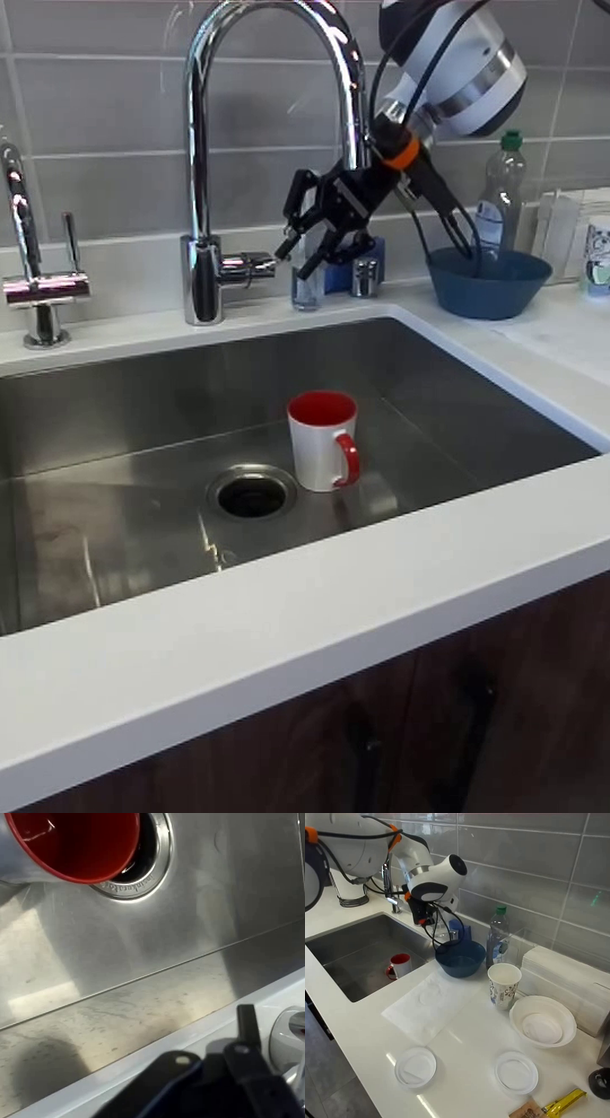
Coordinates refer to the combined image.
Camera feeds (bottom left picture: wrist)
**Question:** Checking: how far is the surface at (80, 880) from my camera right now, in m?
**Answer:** It's roughly 0.26 meters from the lens.

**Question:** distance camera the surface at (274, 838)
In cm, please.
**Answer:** The camera is 51 centimeters from the surface at (274, 838).

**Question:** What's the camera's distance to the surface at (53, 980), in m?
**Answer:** 0.36 meters or so.

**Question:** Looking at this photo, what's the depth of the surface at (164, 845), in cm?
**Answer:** It's 42 centimeters away.

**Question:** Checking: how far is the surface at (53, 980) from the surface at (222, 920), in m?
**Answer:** Best guess: 0.21 meters.

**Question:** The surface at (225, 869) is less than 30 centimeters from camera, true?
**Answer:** No

